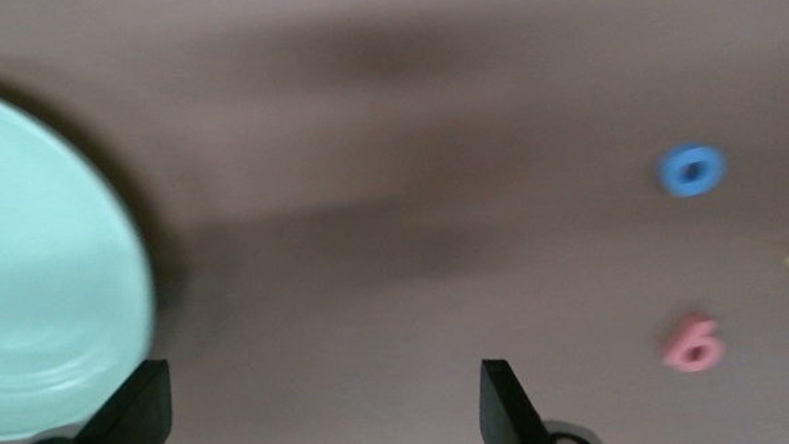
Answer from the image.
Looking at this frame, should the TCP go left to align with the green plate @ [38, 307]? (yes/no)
Yes.
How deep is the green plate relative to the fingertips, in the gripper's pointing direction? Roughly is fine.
10 centimeters.
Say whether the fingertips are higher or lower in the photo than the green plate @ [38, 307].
Lower.
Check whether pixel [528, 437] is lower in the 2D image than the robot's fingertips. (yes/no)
Yes.
